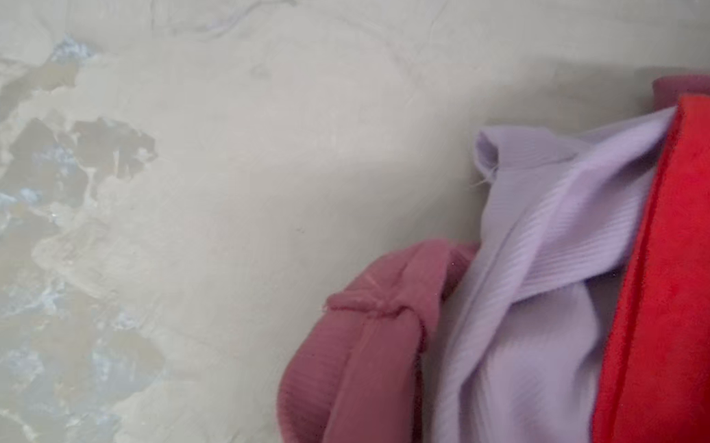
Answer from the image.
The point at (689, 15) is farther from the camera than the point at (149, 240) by 0.069 m.
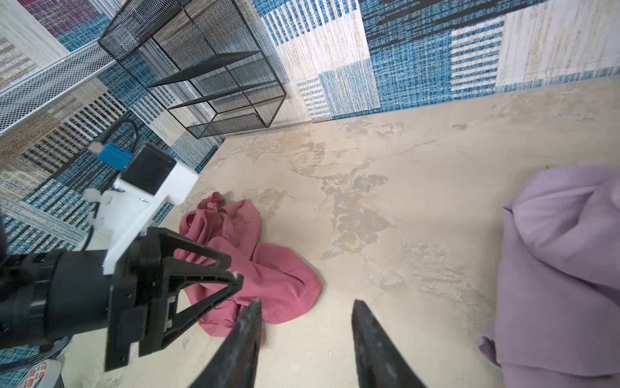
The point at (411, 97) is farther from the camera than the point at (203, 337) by 0.120 m.
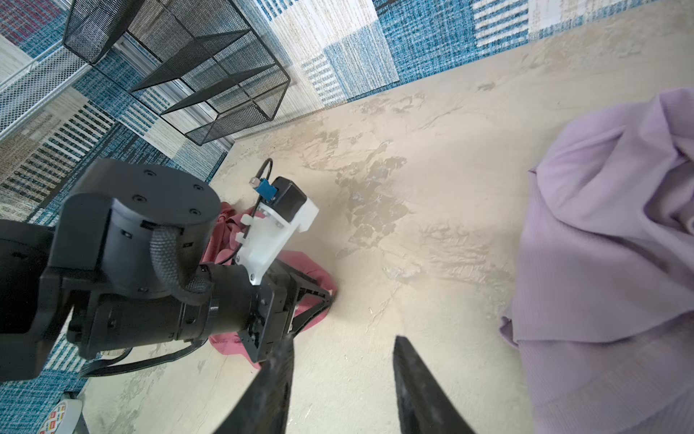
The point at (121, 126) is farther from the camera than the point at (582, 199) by 0.488 m.
